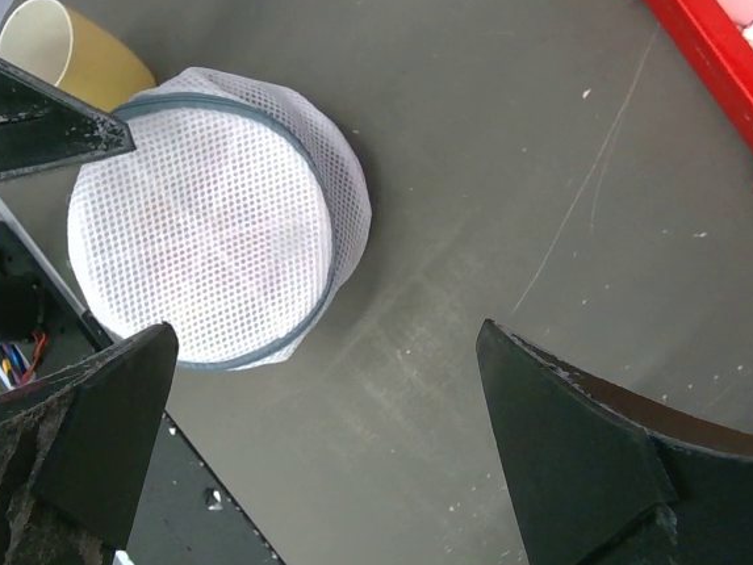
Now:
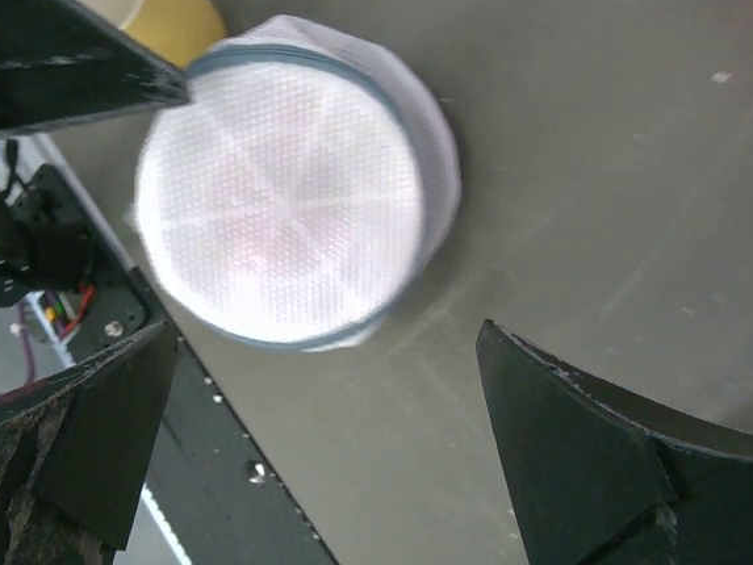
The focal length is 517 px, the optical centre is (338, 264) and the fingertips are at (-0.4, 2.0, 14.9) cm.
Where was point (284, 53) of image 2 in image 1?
[191, 99]
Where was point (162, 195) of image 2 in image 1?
[90, 233]
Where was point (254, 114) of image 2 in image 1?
[170, 155]
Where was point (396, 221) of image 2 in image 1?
[307, 241]
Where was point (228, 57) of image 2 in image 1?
[140, 106]
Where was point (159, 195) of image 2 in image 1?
[87, 233]
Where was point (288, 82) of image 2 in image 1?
[197, 124]
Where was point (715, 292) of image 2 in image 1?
[606, 283]
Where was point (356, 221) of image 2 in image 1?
[272, 244]
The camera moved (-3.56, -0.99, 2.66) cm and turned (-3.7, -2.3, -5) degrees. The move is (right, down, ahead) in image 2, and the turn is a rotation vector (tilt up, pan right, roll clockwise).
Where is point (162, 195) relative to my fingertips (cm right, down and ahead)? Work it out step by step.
In image 1: (90, 233)
Lens distortion: small
With the camera's turn undone = (90, 233) rotated by (3.7, 2.3, 5) degrees = (118, 180)
Parallax in x = 118 − 162 = -44 px
Pixels from centre = 118 − 338 = -220 px
Depth = (focal length × move right − pixels from centre × move ahead) ÷ parallax = (517 × (-3.56) − (-220) × 2.66) ÷ (-44) = (-1840.52 − (-585.2)) ÷ (-44) = -1255.32 ÷ (-44) = 28.5 cm
Right of the camera = (x − centre x) × depth ÷ focal length = (162 − 338) × 28.5 ÷ 517 = -9.7 cm
Down from the camera = (y − centre y) × depth ÷ focal length = (195 − 264) × 28.5 ÷ 517 = -3.8 cm
From the fingertips = (right, down, depth) − fingertips = (-9.7, -3.8, 28.5) − (-0.4, 2.0, 14.9) = (-9.3, -5.8, 13.6) cm
Would closing now pinch that exact spot? no
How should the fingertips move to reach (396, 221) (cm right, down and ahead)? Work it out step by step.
In image 1: (307, 241)
Lens distortion: small
With the camera's turn undone = (307, 241) rotated by (3.7, 2.3, 5) degrees = (331, 206)
Parallax in x = 331 − 396 = -65 px
Pixels from centre = 331 − 338 = -7 px
Depth = (focal length × move right − pixels from centre × move ahead) ÷ parallax = (517 × (-3.56) − (-7) × 2.66) ÷ (-65) = (-1840.52 − (-18.62)) ÷ (-65) = -1821.9 ÷ (-65) = 28.0 cm
Right of the camera = (x − centre x) × depth ÷ focal length = (396 − 338) × 28.0 ÷ 517 = 3.1 cm
Down from the camera = (y − centre y) × depth ÷ focal length = (221 − 264) × 28.0 ÷ 517 = -2.3 cm
From the fingertips = (right, down, depth) − fingertips = (3.1, -2.3, 28.0) − (-0.4, 2.0, 14.9) = (3.5, -4.3, 13.1) cm
Would closing now pinch that exact spot? no
